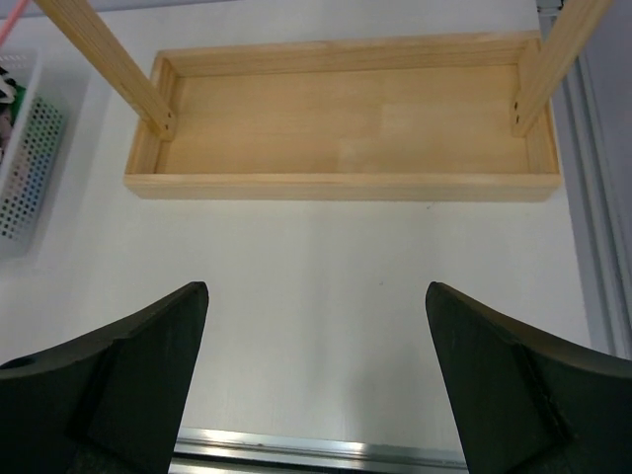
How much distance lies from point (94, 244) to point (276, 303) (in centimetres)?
29.4

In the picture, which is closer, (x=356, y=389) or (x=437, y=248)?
(x=356, y=389)

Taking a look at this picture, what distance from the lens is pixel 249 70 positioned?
0.617m

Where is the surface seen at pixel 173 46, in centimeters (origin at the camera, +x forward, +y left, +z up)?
(67.6, 25.9, 34.3)

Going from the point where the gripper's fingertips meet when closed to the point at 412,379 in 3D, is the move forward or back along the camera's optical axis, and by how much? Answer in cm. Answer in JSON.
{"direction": "forward", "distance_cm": 30.6}

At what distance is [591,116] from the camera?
1.800 ft

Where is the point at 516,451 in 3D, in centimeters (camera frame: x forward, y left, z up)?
(8.3, -4.3, -4.6)

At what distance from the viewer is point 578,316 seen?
17.89 inches

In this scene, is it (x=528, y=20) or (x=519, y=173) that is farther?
(x=528, y=20)

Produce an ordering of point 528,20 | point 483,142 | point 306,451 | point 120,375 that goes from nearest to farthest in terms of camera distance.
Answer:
point 120,375, point 306,451, point 483,142, point 528,20

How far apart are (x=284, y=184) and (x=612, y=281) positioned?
0.427 metres

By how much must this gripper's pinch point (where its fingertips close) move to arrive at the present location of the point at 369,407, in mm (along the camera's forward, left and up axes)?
(302, -60, -175)

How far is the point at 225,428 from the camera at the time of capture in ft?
1.522

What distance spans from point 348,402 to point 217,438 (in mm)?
163

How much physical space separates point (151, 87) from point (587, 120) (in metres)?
0.624

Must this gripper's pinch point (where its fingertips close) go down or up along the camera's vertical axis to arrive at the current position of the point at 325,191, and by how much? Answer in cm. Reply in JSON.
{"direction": "up", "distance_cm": 8.6}

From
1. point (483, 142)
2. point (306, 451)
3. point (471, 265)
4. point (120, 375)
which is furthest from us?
point (483, 142)

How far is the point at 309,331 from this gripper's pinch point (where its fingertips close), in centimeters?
35.2

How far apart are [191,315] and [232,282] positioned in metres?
0.397

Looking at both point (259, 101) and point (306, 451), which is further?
point (259, 101)

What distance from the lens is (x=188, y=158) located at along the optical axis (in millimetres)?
589

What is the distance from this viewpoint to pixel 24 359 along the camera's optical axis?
0.079 meters

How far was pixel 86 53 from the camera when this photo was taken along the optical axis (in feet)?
1.422

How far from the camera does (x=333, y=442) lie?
44.4 cm

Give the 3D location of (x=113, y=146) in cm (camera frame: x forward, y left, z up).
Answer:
(62.2, 33.6, 15.3)

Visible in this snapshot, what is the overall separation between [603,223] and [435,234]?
0.711 feet

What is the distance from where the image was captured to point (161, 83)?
1.964 feet
